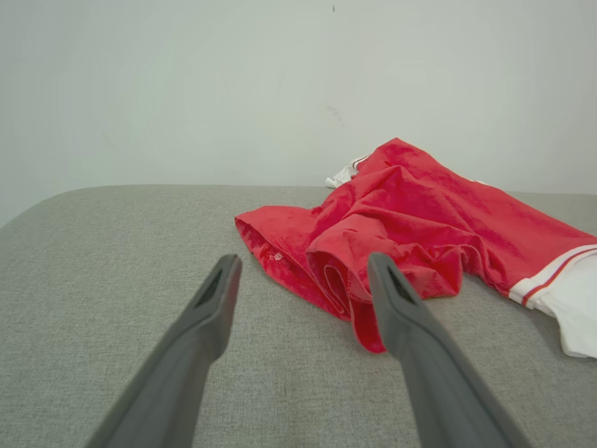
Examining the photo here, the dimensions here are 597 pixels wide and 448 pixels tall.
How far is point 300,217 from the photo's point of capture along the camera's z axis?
32.3cm

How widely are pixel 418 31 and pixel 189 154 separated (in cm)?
47.3

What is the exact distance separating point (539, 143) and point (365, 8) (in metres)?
0.477

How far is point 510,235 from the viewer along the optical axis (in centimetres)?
30.7

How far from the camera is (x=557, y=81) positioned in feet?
2.004

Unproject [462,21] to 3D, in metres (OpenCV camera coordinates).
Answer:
(0.287, -0.356, 0.542)

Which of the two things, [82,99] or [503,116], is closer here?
[82,99]

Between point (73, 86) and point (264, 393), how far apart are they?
61.2 centimetres

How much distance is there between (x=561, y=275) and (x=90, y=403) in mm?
366

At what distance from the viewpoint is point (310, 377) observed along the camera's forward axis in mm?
203

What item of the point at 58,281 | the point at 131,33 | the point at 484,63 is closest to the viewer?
the point at 58,281

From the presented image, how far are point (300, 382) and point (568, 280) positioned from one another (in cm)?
24.8

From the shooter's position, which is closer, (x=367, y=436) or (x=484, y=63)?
(x=367, y=436)

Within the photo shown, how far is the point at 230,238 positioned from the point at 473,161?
593 millimetres

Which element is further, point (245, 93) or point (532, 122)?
point (532, 122)

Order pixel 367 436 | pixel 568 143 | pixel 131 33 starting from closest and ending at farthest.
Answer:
1. pixel 367 436
2. pixel 131 33
3. pixel 568 143

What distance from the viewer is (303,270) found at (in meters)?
0.270

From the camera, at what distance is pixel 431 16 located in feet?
1.753

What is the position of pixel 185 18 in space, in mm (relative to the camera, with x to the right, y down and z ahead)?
(-184, -335, 501)

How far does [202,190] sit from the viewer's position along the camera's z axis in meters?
0.441

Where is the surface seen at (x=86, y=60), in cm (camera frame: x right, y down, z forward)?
(-36.1, -27.8, 51.8)

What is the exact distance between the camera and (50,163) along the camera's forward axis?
0.601 meters

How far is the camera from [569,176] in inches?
28.65
